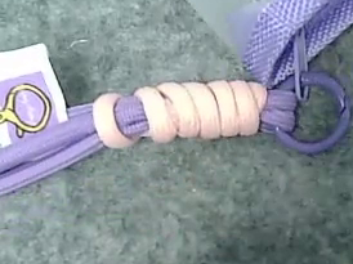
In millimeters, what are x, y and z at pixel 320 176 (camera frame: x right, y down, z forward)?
(40, 12, 159)

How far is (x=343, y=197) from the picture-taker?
0.513ft

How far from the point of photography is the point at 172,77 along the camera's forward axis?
0.580 ft

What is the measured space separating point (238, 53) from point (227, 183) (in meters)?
0.041

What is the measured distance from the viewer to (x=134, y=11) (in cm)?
18.7

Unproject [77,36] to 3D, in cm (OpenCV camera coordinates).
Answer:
(-2.9, -2.8, 18.6)

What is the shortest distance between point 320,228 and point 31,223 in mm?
79

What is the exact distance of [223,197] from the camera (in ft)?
0.527

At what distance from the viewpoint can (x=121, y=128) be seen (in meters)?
0.156

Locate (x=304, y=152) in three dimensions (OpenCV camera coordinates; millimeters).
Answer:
(36, 6, 161)

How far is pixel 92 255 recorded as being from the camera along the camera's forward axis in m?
0.160

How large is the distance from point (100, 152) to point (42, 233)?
0.027 m

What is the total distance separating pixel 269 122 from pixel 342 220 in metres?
0.034

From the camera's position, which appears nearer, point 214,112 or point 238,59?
point 214,112

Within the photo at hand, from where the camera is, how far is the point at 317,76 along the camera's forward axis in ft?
0.538

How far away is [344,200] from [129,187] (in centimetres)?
6.0

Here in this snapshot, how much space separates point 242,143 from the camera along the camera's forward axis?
166 millimetres

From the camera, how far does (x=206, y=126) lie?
0.513 ft
